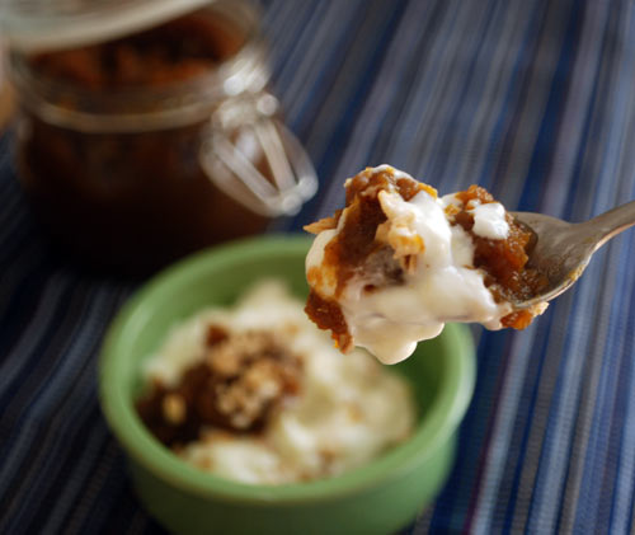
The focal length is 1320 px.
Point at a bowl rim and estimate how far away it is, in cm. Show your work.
Position in the image: (285, 493)
Opposite edges: (99, 366), (455, 427)
Apparent span = √((455 - 99)² + (427 - 366)²) = 361 px
Real span ≈ 10.8 cm
Distance = focal length × real span / apparent span = 1320 × 10.8 / 361 = 39.5 cm
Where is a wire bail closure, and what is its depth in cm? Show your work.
Position in the image: (257, 156)
Opposite edges: (221, 104), (296, 212)
Apparent span = √((296 - 221)² + (212 - 104)²) = 131 px
Real span ≈ 4.8 cm
Distance = focal length × real span / apparent span = 1320 × 4.8 / 131 = 48.4 cm
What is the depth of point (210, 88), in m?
0.455
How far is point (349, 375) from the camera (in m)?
0.433
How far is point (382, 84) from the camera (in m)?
0.568
